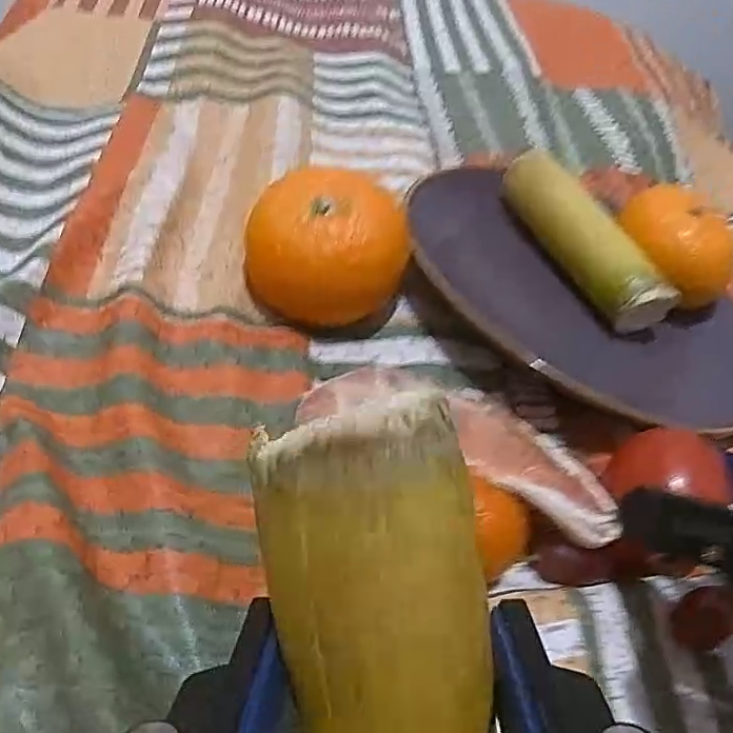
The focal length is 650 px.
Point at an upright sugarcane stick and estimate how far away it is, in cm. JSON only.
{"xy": [382, 650], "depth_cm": 9.2}
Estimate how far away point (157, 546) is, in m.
0.17
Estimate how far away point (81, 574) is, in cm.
15.1
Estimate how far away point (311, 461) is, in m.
0.09
